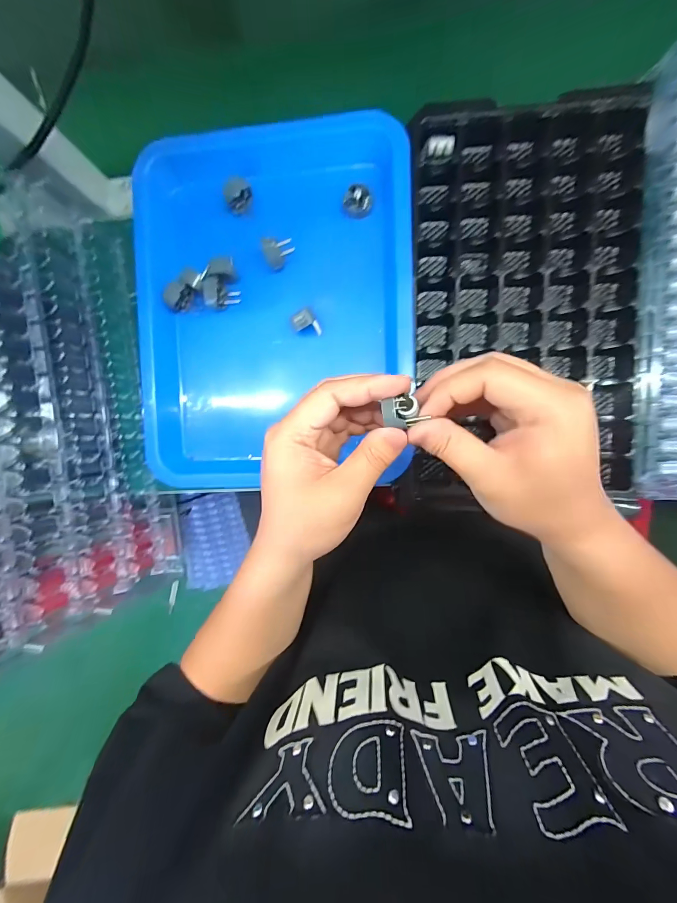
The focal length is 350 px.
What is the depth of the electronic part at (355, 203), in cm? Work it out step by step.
Edges: (357, 184), (357, 218)
Physical size ≈ 3.3 cm
Apparent size = 218 - 184 = 34 px
Depth = focal length × physical size / apparent size = 350 × 3.3 / 34 = 34.0 cm
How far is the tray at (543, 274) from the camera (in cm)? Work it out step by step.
Edges: (639, 83), (628, 516)
Physical size ≈ 39.6 cm
Apparent size = √((639 - 628)² + (516 - 83)²) = 433 px
Depth = focal length × physical size / apparent size = 350 × 39.6 / 433 = 32.0 cm
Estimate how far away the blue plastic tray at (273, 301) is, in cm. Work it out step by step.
Edges: (254, 127), (254, 489)
Physical size ≈ 36.5 cm
Apparent size = 489 - 127 = 362 px
Depth = focal length × physical size / apparent size = 350 × 36.5 / 362 = 35.3 cm
